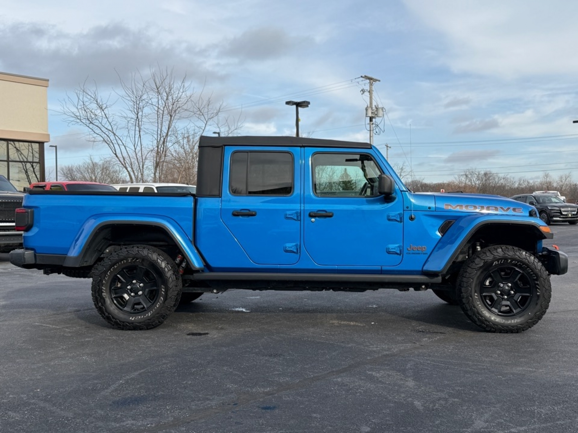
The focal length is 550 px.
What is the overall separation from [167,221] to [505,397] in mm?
3575

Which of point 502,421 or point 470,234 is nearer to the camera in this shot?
point 502,421

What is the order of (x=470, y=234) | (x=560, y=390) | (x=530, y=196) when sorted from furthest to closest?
(x=530, y=196) → (x=470, y=234) → (x=560, y=390)

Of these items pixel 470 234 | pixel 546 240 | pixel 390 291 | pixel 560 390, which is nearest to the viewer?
pixel 560 390

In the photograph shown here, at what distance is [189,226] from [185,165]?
777 inches

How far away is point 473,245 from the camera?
20.2 ft

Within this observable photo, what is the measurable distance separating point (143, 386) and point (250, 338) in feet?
5.21

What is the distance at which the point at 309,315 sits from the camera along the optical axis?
6.69 meters

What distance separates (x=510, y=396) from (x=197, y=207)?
136 inches

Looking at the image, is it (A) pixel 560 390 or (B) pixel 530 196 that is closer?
(A) pixel 560 390

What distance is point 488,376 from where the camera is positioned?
4.31 m

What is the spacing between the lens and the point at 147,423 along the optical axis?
11.2 feet

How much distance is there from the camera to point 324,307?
7.23m

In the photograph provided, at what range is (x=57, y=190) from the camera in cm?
591

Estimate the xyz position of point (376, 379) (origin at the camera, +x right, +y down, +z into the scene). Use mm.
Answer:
(670, 1255, 4223)

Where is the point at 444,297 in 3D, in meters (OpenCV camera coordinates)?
(2.12, 1.11, 7.47)

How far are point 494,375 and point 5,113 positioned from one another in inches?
1011

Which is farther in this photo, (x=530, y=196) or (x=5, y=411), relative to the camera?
(x=530, y=196)

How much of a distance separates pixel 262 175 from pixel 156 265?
146cm

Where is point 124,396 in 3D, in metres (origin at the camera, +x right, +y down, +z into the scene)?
(-1.16, 1.27, 3.88)

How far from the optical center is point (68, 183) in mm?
16531

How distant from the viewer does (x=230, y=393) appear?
3936mm

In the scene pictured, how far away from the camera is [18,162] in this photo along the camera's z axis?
25812 millimetres
